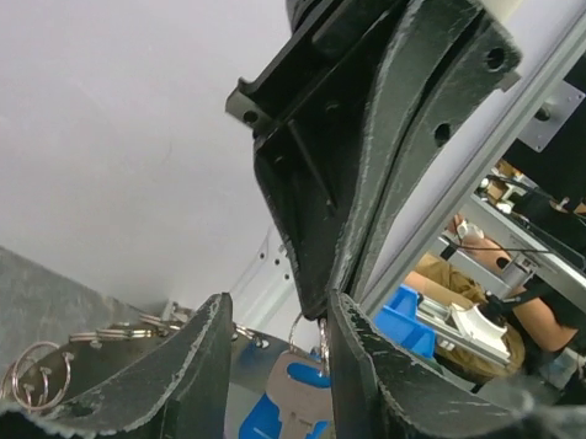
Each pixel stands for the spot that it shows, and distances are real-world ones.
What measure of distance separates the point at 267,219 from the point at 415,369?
76.1 centimetres

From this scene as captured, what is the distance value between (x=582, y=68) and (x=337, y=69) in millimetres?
836

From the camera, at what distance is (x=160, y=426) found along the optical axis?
0.063m

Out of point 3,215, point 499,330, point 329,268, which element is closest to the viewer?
point 329,268

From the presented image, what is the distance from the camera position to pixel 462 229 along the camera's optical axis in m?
0.990

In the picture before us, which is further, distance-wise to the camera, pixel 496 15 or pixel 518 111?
pixel 518 111

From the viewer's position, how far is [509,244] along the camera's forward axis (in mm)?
932

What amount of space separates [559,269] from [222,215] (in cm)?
56.6

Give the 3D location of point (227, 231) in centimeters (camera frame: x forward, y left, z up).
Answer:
(85.2, 10.6, -2.0)

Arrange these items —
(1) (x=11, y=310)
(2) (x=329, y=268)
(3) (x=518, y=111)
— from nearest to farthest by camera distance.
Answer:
(2) (x=329, y=268), (1) (x=11, y=310), (3) (x=518, y=111)

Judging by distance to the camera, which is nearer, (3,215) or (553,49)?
(553,49)

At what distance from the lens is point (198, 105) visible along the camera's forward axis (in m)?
0.775

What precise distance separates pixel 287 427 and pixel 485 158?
27.59 inches

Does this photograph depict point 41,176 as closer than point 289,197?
No

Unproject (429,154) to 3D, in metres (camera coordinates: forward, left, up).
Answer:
(0.196, -0.050, 0.024)

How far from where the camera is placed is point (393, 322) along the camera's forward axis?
1.087m

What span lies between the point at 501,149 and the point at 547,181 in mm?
190

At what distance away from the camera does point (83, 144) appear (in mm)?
796

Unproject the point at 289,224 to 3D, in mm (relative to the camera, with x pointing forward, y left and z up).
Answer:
(206, 1, -2)

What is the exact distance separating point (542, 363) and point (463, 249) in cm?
84.4

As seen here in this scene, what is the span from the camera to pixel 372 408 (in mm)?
71

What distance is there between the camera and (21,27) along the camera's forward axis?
0.732 meters

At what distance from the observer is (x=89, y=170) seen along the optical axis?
812 mm
